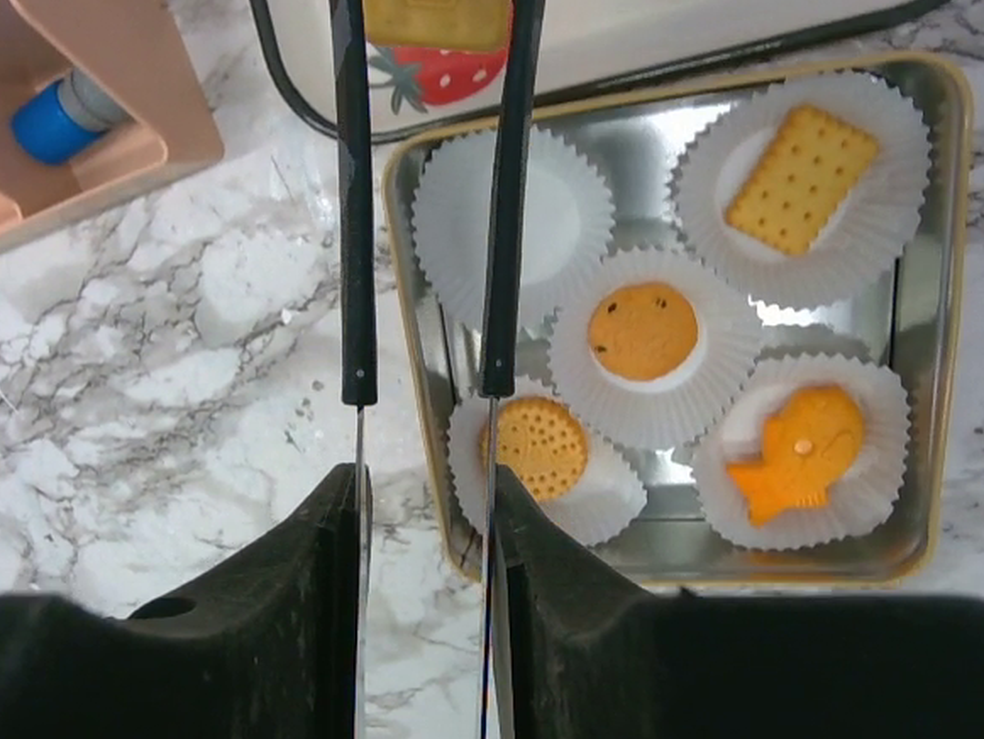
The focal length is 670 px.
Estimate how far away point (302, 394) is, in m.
0.34
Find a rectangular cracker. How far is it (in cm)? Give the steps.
Location: (800, 155)
Opposite edges: (762, 155), (839, 204)
Size in the image = √((839 - 762)² + (204 - 155)²) = 91 px
Real size ≈ 3.3 cm
Distance from the camera = focal length · real size / size in the image = 670 · 3.3 / 91 = 24.3 cm
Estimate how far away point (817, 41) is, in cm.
22.3
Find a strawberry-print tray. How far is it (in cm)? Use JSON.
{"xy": [657, 22], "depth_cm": 24.2}
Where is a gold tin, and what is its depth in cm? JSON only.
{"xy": [927, 319], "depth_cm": 23.1}
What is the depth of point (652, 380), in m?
0.29
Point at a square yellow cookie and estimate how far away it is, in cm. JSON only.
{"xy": [434, 5], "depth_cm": 13.5}
